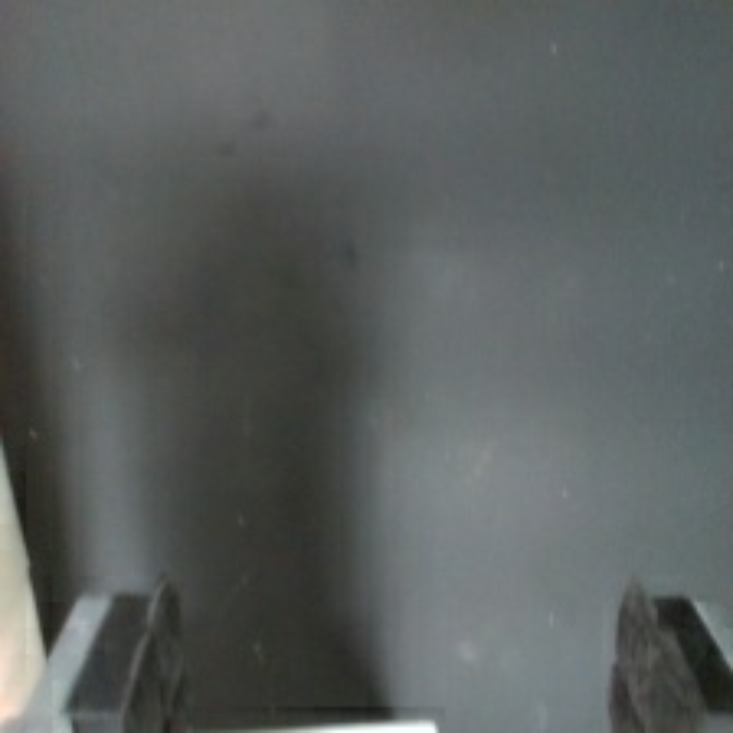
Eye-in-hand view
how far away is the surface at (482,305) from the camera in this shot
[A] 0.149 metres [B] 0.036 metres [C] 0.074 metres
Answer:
A
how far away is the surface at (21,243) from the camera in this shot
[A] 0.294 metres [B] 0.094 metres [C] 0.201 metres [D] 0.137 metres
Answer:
D
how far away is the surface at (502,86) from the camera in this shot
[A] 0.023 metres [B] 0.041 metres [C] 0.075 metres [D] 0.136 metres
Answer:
D
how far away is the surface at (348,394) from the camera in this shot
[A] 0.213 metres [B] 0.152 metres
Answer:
B
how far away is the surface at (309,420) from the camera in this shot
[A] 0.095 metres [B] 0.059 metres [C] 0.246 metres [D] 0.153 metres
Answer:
D
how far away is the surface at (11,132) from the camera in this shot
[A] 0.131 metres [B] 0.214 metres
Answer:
A
